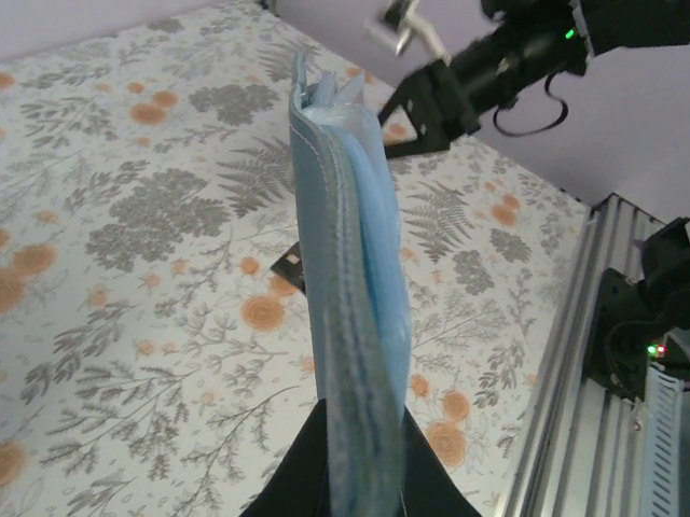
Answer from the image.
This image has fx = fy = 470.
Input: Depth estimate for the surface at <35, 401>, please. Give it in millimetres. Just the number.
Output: 340
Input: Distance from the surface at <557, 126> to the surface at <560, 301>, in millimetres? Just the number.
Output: 340
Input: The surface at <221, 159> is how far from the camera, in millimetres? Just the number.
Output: 556
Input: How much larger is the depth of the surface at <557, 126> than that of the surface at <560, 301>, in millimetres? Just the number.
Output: 185
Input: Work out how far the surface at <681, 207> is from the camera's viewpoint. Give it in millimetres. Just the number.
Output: 744
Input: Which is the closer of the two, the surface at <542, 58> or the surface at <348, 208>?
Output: surface at <348, 208>
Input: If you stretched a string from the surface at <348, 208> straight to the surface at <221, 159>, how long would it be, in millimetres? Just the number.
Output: 508
